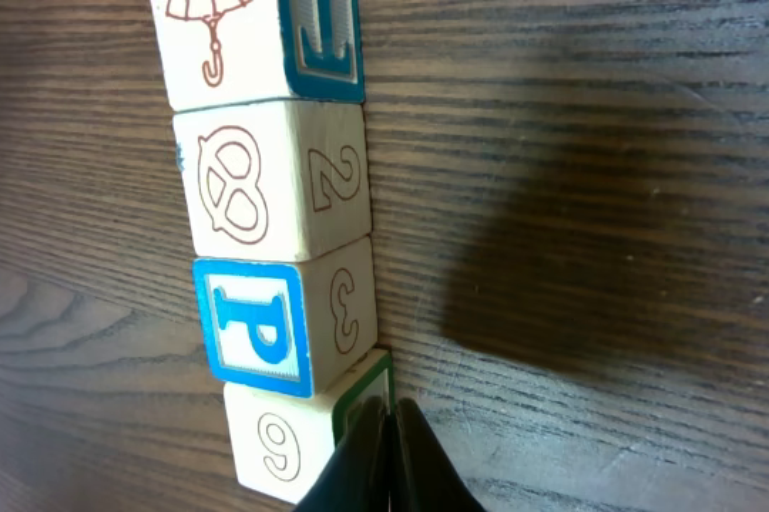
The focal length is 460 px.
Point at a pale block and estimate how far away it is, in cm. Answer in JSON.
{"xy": [251, 50], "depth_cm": 8.4}
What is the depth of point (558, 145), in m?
0.09
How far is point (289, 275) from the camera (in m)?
0.09
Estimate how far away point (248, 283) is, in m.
0.10
